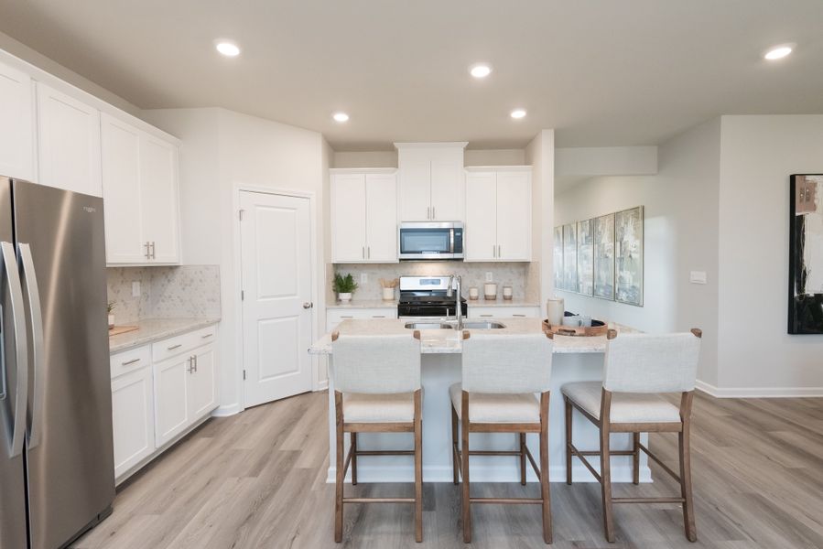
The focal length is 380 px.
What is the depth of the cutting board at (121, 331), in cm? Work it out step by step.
Edges: (109, 334), (138, 327)
Actual span ≈ 20.9 cm
Span in the image = √((138 − 109)² + (334 − 327)²) = 30 px
Depth = focal length × actual span ÷ span in the image = 380 × 20.9 ÷ 30 = 264.7 cm
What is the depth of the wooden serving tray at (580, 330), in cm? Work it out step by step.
Edges: (541, 328), (608, 328)
Actual span ≈ 39.4 cm
Span in the image = 608 − 541 = 67 px
Depth = focal length × actual span ÷ span in the image = 380 × 39.4 ÷ 67 = 223.5 cm
